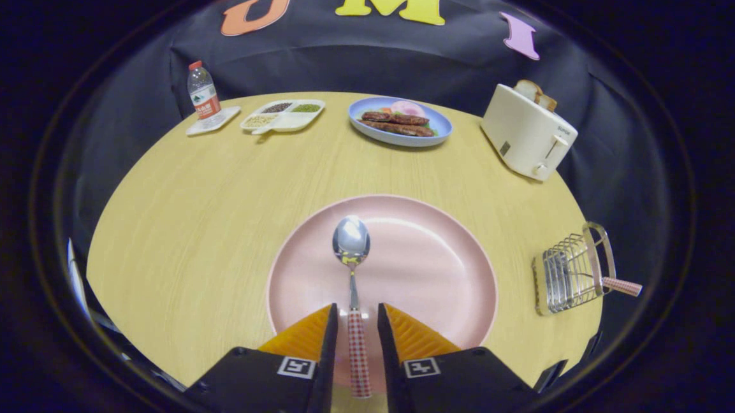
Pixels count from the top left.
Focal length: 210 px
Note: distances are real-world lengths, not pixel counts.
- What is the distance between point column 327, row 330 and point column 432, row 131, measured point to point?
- 0.337 m.
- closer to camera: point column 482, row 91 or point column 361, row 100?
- Point column 361, row 100.
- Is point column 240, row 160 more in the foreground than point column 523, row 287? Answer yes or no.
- No.
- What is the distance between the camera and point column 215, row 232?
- 0.190 m.
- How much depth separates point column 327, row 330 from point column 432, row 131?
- 0.209 m.
